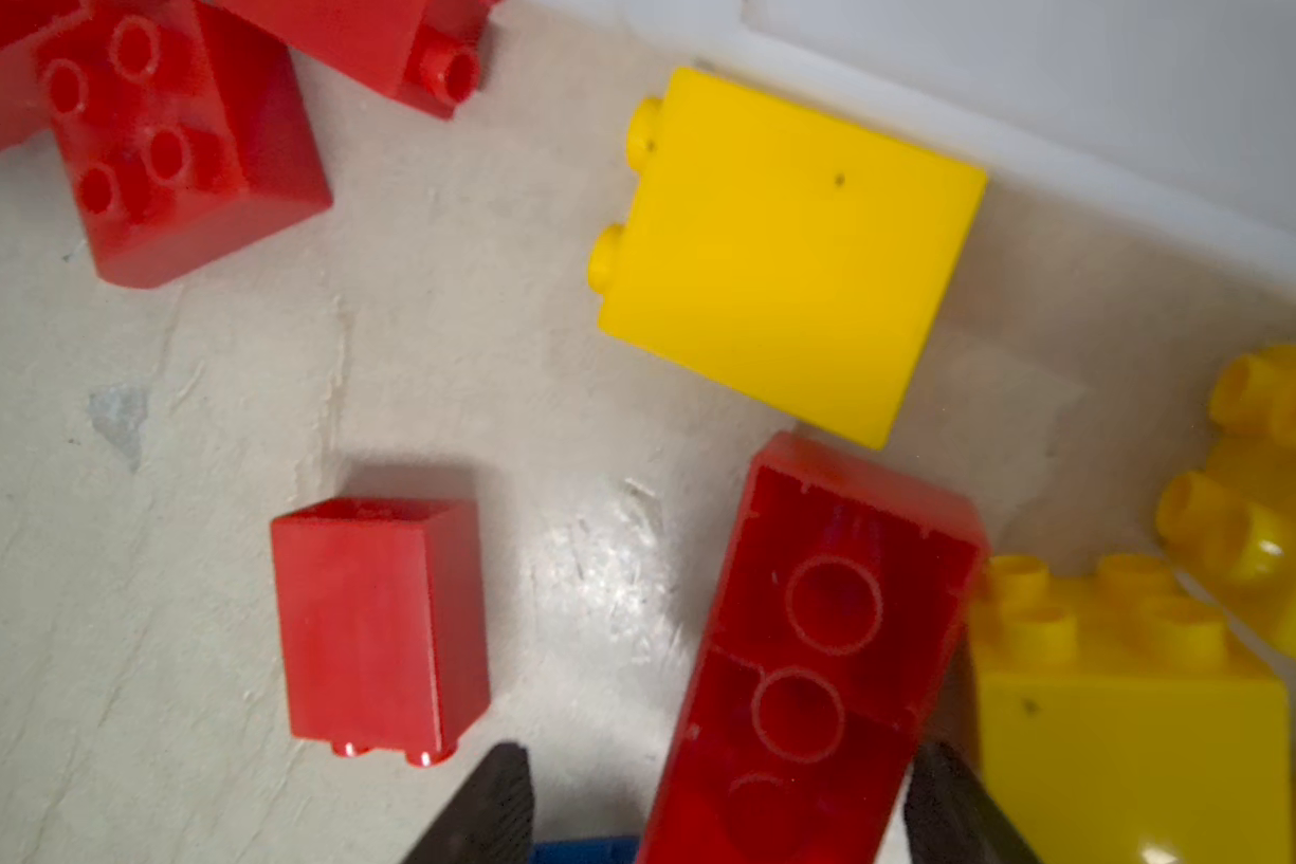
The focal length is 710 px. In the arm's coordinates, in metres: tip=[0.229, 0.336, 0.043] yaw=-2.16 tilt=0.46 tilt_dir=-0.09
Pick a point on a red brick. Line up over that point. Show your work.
Red brick: pixel (815, 640)
Spot straight below the gripper: (739, 757)
Error right in the picture: about 0.011 m
Error up in the picture: about 0.019 m
Picture right, in the arm's axes = (cos(yaw), sin(yaw)) = (cos(-2.16), sin(-2.16)) = (-0.556, -0.831)
Picture up, in the arm's axes = (-sin(yaw), cos(yaw)) = (0.831, -0.556)
Move = error right * picture right + error up * picture up = 0.011 * (-0.556, -0.831) + 0.019 * (0.831, -0.556) = (0.010, -0.020) m
Target = tip + move = (0.229, 0.336) + (0.010, -0.020) = (0.239, 0.316) m
Distance to move = sqrt(0.010^2 + (-0.020)^2) = 0.022 m
Lined up before the move (within 0.02 m)? 0.022 >= 0.02, so no
